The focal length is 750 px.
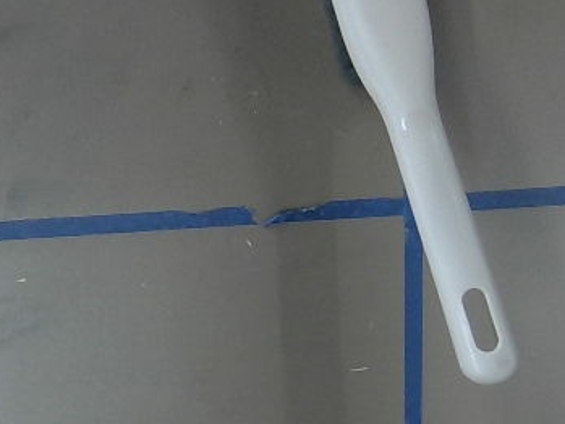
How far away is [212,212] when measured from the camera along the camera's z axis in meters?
0.389

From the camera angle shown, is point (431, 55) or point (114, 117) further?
point (114, 117)

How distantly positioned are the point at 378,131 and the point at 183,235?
0.113 metres

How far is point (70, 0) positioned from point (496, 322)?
24.9 cm

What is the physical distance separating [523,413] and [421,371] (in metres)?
0.066

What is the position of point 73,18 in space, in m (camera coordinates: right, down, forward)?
(-0.102, -0.094, 0.366)

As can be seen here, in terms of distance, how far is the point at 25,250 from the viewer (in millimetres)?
383

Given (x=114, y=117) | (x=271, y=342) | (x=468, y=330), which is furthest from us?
(x=271, y=342)

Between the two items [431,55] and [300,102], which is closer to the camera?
[431,55]

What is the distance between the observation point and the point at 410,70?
0.330 metres

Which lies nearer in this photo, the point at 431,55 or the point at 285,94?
the point at 431,55

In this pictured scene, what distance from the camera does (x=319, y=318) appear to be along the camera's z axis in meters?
0.405

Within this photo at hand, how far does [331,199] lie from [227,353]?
0.101 m

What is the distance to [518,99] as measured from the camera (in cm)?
39.3

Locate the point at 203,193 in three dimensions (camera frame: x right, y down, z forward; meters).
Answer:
(-0.041, -0.010, 0.387)

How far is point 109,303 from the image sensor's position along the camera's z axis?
393mm

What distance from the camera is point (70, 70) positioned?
370 millimetres

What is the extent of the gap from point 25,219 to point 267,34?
155 mm

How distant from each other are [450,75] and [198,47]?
127 mm

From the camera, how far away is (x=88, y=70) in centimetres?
37.1

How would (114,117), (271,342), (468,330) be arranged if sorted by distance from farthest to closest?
(271,342), (114,117), (468,330)

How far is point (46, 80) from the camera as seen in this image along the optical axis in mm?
370

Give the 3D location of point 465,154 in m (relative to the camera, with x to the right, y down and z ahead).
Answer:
(0.094, -0.029, 0.396)
